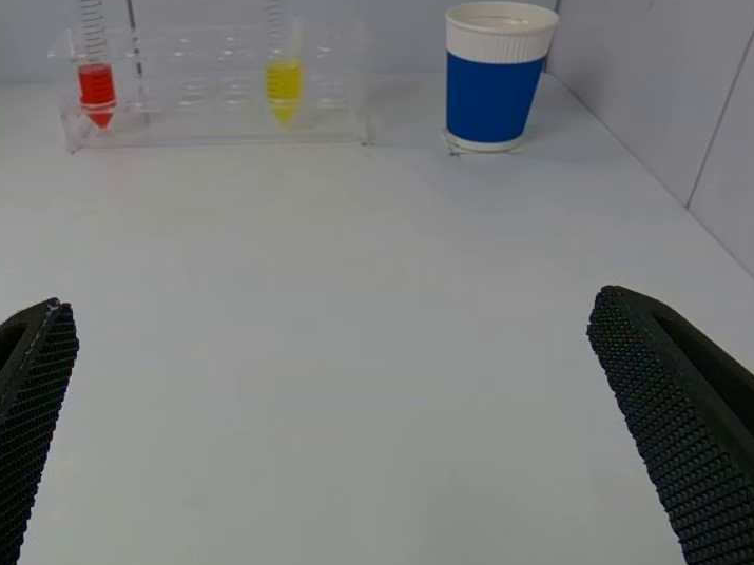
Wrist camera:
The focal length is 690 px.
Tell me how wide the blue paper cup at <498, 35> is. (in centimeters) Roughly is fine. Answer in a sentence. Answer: The physical width of the blue paper cup at <498, 35> comes out to 6 centimeters.
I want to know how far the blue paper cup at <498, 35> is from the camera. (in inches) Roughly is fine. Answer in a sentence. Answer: The estimated depth of the blue paper cup at <498, 35> from the camera is 18 inches.
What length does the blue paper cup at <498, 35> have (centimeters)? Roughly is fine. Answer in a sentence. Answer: Based on the photo, the length of the blue paper cup at <498, 35> is estimated at 11 centimeters.
